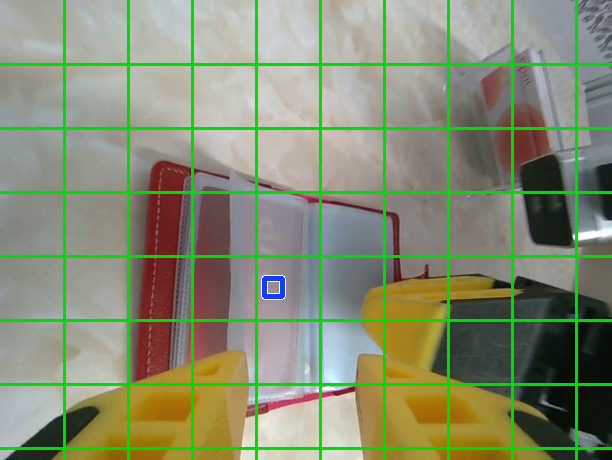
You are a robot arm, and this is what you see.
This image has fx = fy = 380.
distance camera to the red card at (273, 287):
17 centimetres
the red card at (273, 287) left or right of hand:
left
